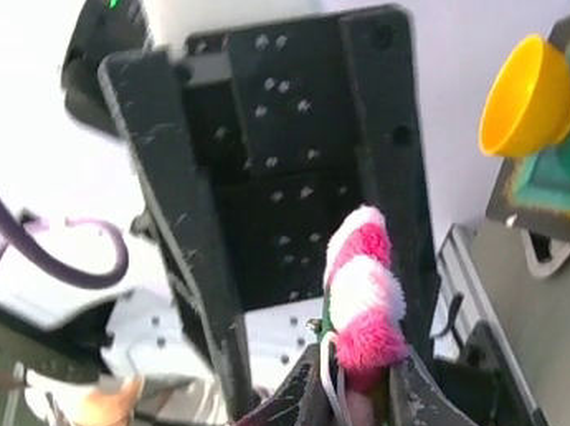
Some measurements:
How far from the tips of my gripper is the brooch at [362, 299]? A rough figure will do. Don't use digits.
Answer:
twenty-eight millimetres
